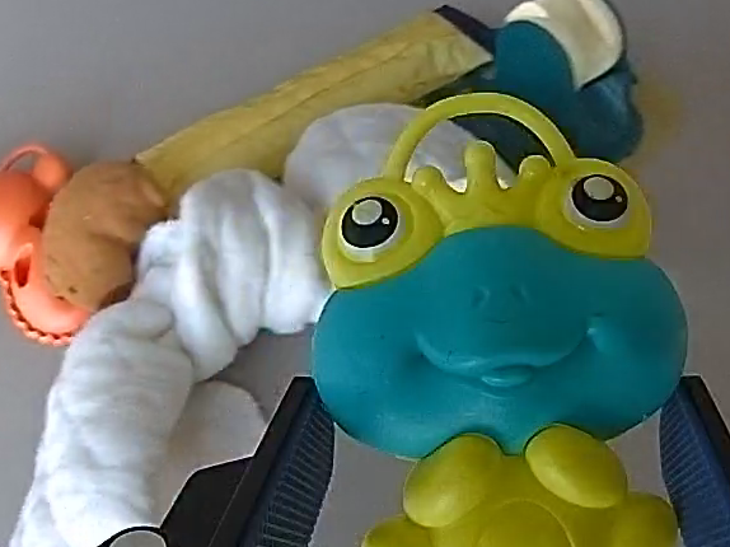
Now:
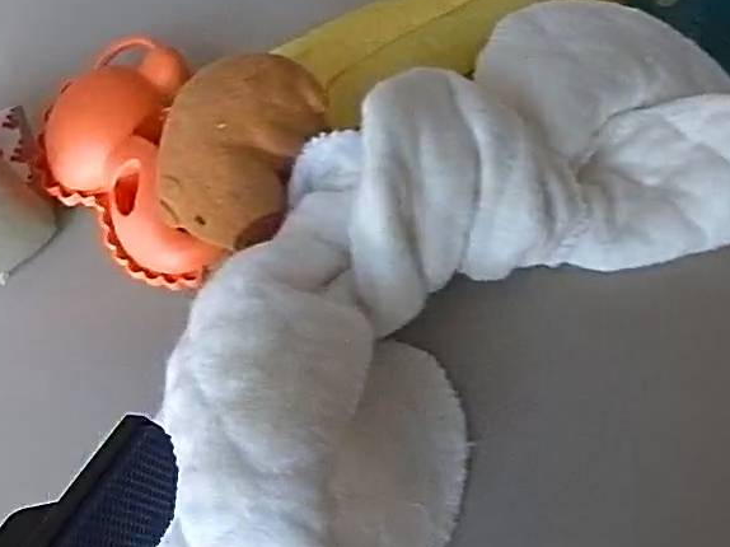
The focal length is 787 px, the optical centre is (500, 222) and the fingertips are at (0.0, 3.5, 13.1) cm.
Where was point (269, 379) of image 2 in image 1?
[113, 401]
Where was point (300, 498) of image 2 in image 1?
[132, 484]
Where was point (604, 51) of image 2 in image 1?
[386, 149]
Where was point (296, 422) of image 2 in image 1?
[131, 432]
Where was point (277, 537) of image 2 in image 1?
[115, 513]
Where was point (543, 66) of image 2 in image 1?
[333, 164]
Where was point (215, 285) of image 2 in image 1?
[81, 337]
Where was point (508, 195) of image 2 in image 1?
[291, 266]
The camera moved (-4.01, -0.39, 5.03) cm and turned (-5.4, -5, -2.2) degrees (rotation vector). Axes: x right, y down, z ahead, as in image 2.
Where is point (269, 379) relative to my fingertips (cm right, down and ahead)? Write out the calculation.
Same point in image 1: (113, 401)
Lens distortion: too large to triangulate
Depth by eye ≈ 13.0 cm
Right of the camera ≈ -4.0 cm
Down from the camera ≈ 2.7 cm
From the fingertips = (right, down, depth) − fingertips = (-4.0, 2.7, 13.0) − (0.0, 3.5, 13.1) = (-4.0, -0.8, -0.1) cm
If I closed now, would that point be between the fingertips? maybe
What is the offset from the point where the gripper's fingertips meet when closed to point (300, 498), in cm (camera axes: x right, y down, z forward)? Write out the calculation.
Same point in image 1: (132, 484)
Lens distortion: too large to triangulate
Depth by eye ≈ 12.1 cm
Right of the camera ≈ -3.3 cm
Down from the camera ≈ 4.5 cm
From the fingertips = (right, down, depth) − fingertips = (-3.3, 4.5, 12.1) − (0.0, 3.5, 13.1) = (-3.3, 1.0, -1.0) cm
If I closed now, would that point be between the fingertips? maybe
